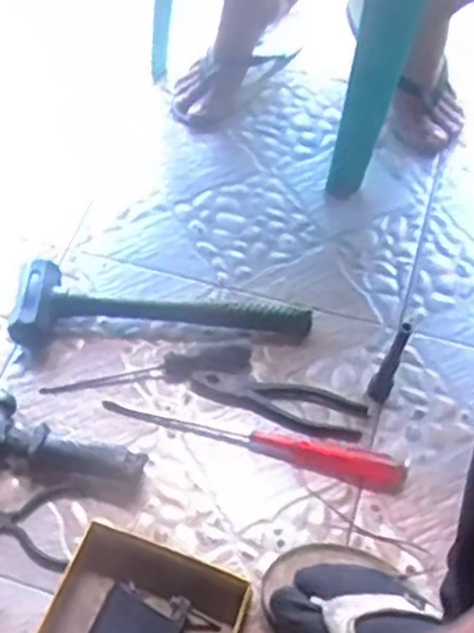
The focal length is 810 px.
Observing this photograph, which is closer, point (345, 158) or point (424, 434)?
point (424, 434)

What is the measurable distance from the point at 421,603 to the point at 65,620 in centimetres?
31.6

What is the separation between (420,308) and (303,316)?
13.4 cm

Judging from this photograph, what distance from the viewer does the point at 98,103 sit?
127.5cm

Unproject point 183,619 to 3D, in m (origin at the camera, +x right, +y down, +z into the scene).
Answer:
(-0.047, 0.273, 0.715)

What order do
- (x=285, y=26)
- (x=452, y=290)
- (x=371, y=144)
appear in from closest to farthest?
(x=452, y=290), (x=371, y=144), (x=285, y=26)

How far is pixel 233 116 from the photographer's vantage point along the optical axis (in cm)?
117.2

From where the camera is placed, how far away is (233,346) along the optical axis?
2.978ft

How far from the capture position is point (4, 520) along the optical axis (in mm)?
774

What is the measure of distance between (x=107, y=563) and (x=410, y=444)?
13.36 inches

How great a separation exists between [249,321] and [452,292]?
241 millimetres

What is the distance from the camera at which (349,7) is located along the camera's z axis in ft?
3.878

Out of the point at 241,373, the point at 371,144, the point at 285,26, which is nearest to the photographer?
the point at 241,373

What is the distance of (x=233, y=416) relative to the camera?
0.864 metres

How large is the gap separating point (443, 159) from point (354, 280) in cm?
26.0

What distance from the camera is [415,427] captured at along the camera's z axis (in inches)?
34.40

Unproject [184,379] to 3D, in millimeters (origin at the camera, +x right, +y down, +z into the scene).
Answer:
(-57, 70, 889)

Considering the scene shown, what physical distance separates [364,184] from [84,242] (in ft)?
1.228

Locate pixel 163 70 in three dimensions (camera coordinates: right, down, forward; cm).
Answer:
(-10.8, -35.5, 121.4)

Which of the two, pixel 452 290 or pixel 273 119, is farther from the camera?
pixel 273 119

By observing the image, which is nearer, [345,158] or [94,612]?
[94,612]

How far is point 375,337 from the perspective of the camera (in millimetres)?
945

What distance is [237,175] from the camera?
1.104m
